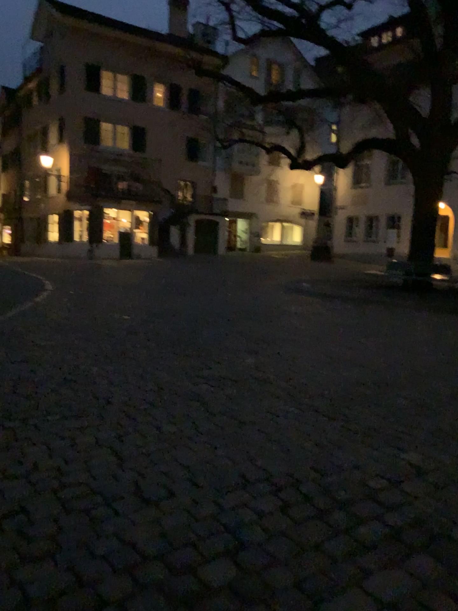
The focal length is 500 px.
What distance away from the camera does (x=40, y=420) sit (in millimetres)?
3373

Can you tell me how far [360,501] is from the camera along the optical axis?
2.52 m

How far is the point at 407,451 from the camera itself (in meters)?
3.15

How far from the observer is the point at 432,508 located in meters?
2.48

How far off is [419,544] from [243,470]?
38.2 inches

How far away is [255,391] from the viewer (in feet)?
13.9

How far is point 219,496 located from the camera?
8.18 feet

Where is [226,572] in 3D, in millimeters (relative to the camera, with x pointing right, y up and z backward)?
(-6, -1062, -1936)

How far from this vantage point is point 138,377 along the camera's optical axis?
4465mm

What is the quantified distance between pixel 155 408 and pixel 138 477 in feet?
3.55

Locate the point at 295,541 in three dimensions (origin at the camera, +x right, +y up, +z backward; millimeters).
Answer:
(294, -1053, -2166)

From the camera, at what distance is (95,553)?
2.01 metres

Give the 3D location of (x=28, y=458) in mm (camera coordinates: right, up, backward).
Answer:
(-1119, -894, -2801)

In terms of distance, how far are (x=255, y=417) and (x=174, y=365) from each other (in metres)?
1.50

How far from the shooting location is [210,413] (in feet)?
12.0

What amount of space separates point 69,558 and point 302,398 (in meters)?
2.47

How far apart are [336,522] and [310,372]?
2623mm
